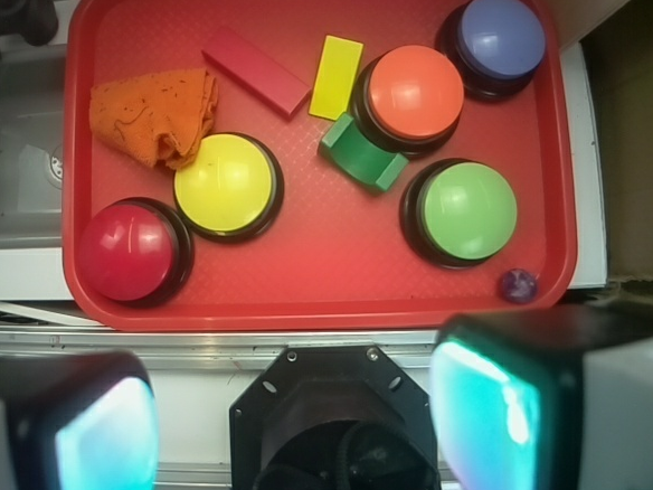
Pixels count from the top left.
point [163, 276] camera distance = 262mm
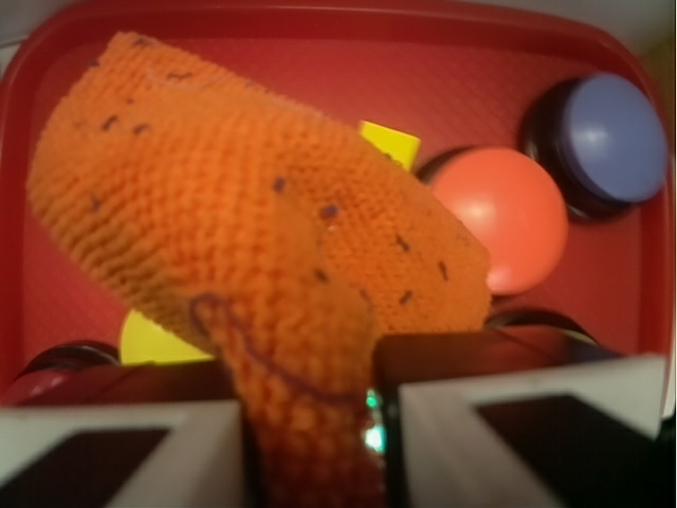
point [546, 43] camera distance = 201mm
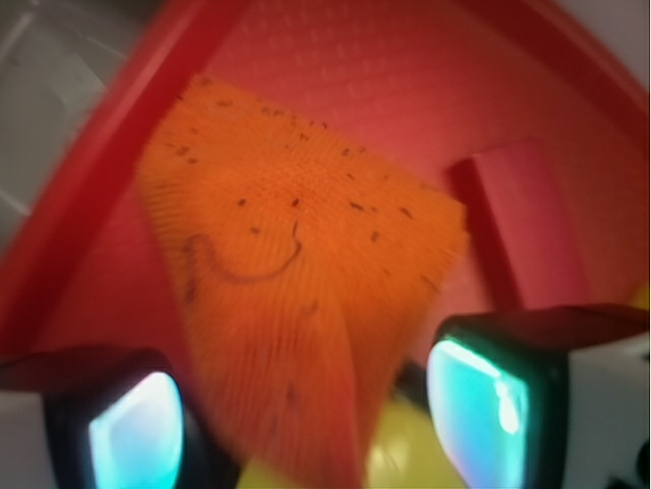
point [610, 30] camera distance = 126mm
